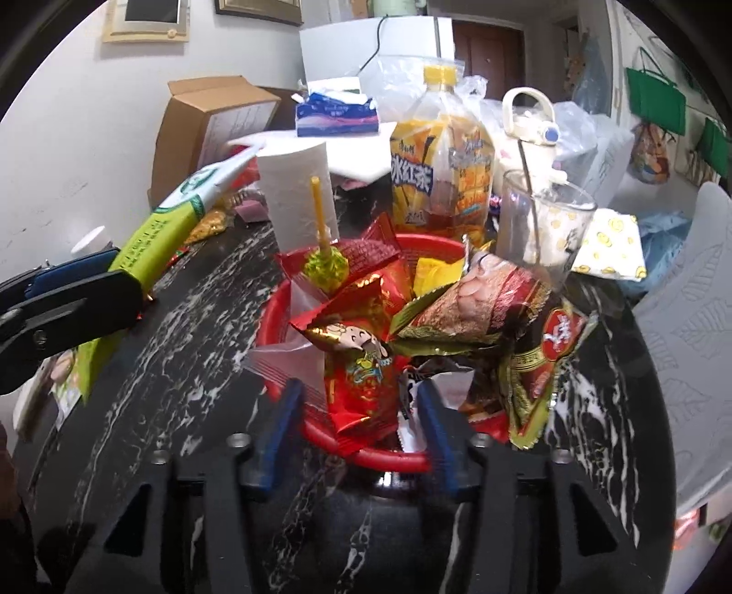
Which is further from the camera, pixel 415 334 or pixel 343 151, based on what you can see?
pixel 343 151

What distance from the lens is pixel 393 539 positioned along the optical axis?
0.12 metres

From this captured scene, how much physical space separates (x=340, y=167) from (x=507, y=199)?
8.34 inches

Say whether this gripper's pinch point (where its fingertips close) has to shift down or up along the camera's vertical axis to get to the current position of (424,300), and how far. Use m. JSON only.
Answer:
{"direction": "up", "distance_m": 0.042}

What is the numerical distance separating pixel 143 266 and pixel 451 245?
0.20m

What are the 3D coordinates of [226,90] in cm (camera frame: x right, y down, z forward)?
(-23.9, -39.7, 34.5)

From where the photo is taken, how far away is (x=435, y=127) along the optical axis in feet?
0.61

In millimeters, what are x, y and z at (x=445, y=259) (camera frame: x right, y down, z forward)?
(68, -42, 215)

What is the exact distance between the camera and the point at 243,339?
239 millimetres

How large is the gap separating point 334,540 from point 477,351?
0.13 m

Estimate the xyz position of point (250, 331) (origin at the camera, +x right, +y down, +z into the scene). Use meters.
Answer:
(-0.100, 0.018, 0.245)

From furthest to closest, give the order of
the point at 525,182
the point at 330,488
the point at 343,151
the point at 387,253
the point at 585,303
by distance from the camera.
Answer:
the point at 343,151
the point at 585,303
the point at 525,182
the point at 387,253
the point at 330,488

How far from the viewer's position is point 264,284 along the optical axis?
29.3 centimetres

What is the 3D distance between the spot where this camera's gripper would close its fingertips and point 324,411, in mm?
23

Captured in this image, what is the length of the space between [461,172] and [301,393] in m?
0.20

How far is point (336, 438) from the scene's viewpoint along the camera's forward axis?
11.2 centimetres

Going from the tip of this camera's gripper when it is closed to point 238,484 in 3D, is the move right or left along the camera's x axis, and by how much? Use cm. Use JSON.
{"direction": "left", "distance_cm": 3.2}

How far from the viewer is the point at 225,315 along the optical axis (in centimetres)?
26.4

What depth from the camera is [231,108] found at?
1.072ft

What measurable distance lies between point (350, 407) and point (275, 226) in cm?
24.3

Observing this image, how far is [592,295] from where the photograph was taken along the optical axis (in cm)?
23.5

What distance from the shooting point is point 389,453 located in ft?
0.35

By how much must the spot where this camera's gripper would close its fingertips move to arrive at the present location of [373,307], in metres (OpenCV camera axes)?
(0.005, -0.039, 0.000)

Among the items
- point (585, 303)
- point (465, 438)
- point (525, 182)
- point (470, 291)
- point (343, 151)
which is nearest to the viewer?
point (465, 438)

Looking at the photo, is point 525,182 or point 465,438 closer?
point 465,438

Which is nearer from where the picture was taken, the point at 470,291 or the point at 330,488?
the point at 470,291

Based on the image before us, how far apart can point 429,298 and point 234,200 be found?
42.0 cm
